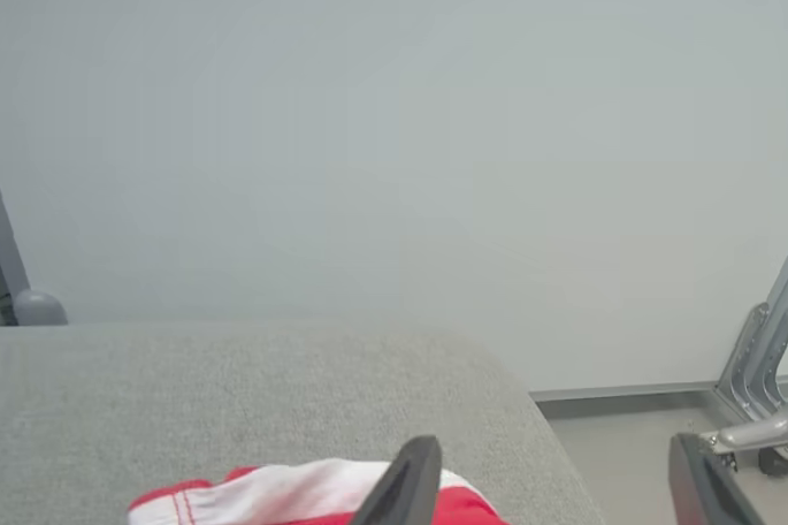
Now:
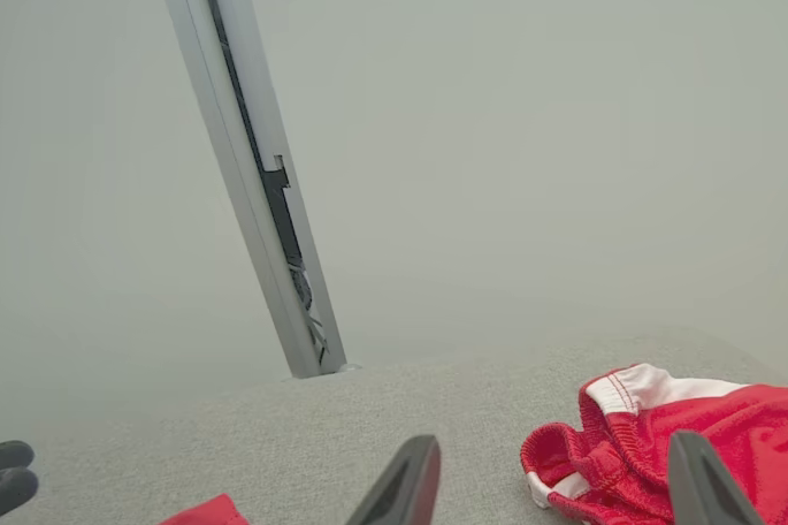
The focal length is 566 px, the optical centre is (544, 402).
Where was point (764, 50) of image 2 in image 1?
[632, 16]
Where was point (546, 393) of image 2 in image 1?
[191, 435]
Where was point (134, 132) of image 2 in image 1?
out of view
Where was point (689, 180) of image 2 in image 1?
[524, 148]
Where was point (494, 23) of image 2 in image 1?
out of view
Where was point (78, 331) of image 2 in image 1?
out of view
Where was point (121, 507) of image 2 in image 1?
out of view
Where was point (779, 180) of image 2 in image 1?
[624, 173]
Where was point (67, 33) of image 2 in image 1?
out of view
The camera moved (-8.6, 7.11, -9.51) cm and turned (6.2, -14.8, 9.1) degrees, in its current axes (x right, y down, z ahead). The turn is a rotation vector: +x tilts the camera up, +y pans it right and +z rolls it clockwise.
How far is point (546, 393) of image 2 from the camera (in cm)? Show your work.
In image 1: (191, 435)
Lens distortion: small
Without the rotation = (191, 435) rotated by (-6.2, 14.8, -9.1) degrees = (378, 529)
Parallax in x = 378 - 546 = -168 px
Pixels from centre = 378 - 544 = -166 px
Depth = (focal length × move right - pixels from centre × move ahead) / parallax = (566 × (-8.6) - (-166) × (-9.51)) / (-168) = (-4867.6 - 1578.66) / (-168) = -6446.26 / (-168) = 38.4 cm
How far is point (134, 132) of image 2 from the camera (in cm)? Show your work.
In image 1: out of view, so can't triangulate
Depth ≈ 56.4 cm
